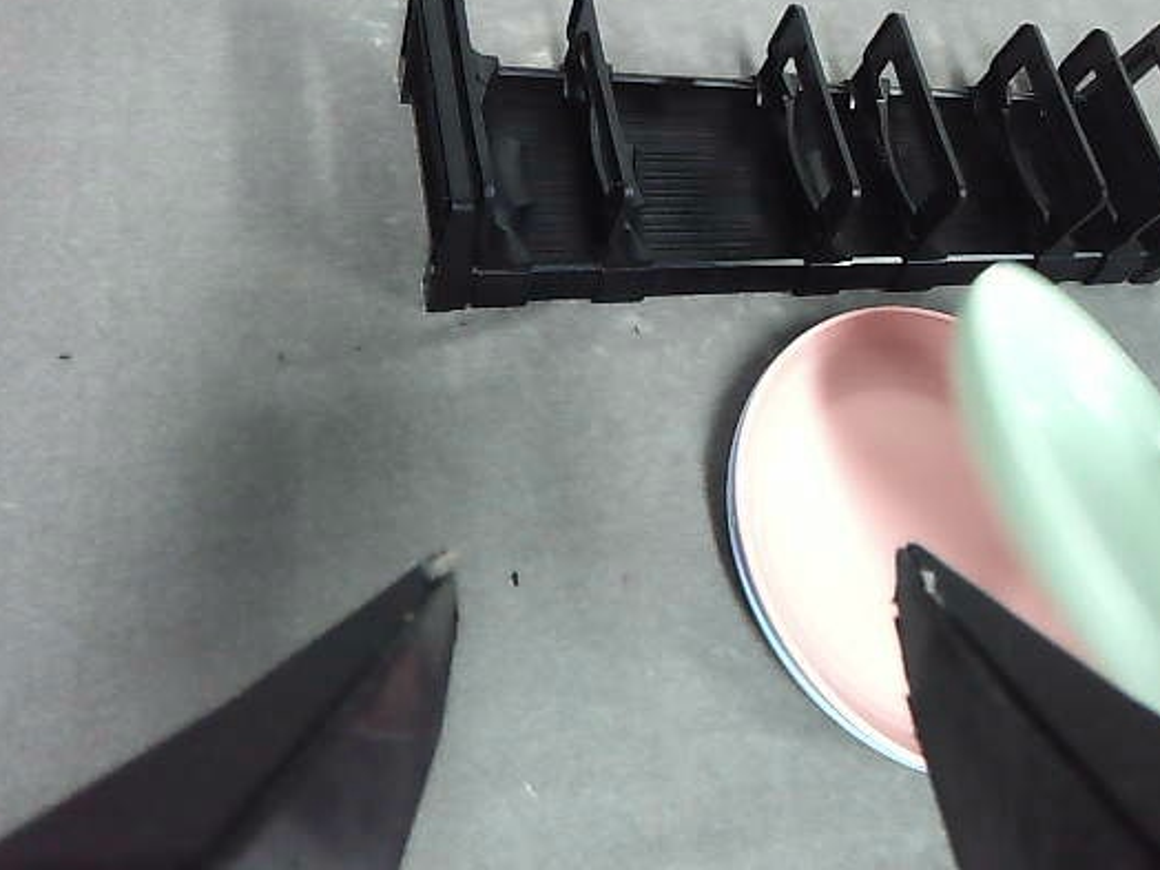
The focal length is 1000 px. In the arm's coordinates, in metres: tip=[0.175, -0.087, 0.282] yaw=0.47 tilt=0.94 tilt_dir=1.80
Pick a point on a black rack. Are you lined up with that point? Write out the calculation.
Black rack: at (581, 182)
Where the gripper would land, going straight down: (440, 813)
Offset right in the image ≈ 0.031 m
Offset up in the image ≈ 0.261 m
Image right, in the arm's axes = (cos(yaw), sin(yaw)) = (cos(0.47), sin(0.47)) = (0.892, 0.453)
Image up, in the arm's axes = (-sin(yaw), cos(yaw)) = (-0.453, 0.892)
Move = offset right * image right + offset up * image up = 0.031 * (0.892, 0.453) + 0.261 * (-0.453, 0.892) = (-0.091, 0.247) m
New position = tip + move = (0.175, -0.087) + (-0.091, 0.247) = (0.084, 0.160) m
Length of the move = sqrt((-0.091)^2 + 0.247^2) = 0.263 m
Lined up (within 0.02 m)? 0.263 >= 0.02, so no
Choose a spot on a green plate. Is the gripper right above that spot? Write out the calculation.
Green plate: at (1136, 536)
Where the gripper would land, going straight down: (440, 813)
Offset right in the image ≈ 0.232 m
Offset up in the image ≈ 0.091 m
Image right, in the arm's axes = (cos(yaw), sin(yaw)) = (cos(0.47), sin(0.47)) = (0.892, 0.453)
Image up, in the arm's axes = (-sin(yaw), cos(yaw)) = (-0.453, 0.892)
Move = offset right * image right + offset up * image up = 0.232 * (0.892, 0.453) + 0.091 * (-0.453, 0.892) = (0.166, 0.186) m
New position = tip + move = (0.175, -0.087) + (0.166, 0.186) = (0.341, 0.099) m
Length of the move = sqrt(0.166^2 + 0.186^2) = 0.249 m
Lined up (within 0.02 m)? 0.249 >= 0.02, so no
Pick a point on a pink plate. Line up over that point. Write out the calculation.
Pink plate: at (851, 465)
Where the gripper would land, going straight down: (440, 813)
Offset right in the image ≈ 0.161 m
Offset up in the image ≈ 0.142 m
Image right, in the arm's axes = (cos(yaw), sin(yaw)) = (cos(0.47), sin(0.47)) = (0.892, 0.453)
Image up, in the arm's axes = (-sin(yaw), cos(yaw)) = (-0.453, 0.892)
Move = offset right * image right + offset up * image up = 0.161 * (0.892, 0.453) + 0.142 * (-0.453, 0.892) = (0.079, 0.200) m
New position = tip + move = (0.175, -0.087) + (0.079, 0.200) = (0.254, 0.113) m
Length of the move = sqrt(0.079^2 + 0.200^2) = 0.215 m
Lined up already (within 0.02 m)? 0.215 >= 0.02, so no
